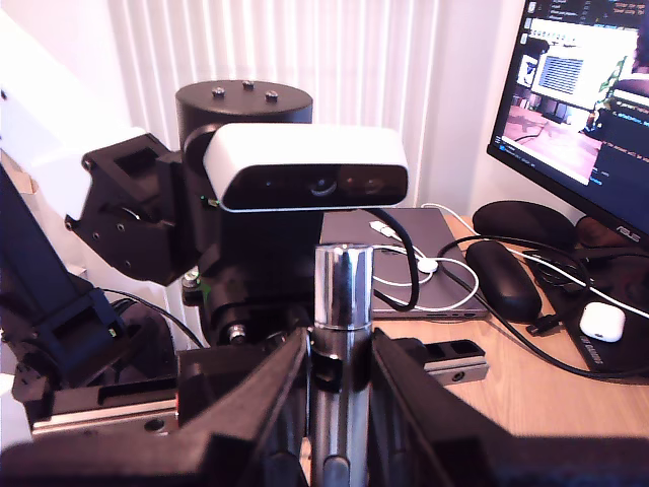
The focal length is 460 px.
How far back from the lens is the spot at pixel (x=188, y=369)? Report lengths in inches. 5.6
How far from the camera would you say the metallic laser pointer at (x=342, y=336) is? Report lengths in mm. 120
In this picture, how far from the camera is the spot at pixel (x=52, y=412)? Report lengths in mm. 154
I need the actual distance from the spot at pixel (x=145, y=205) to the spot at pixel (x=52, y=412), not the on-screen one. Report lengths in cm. 10.5
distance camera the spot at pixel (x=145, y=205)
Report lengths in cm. 22.7
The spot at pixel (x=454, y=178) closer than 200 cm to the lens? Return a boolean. True
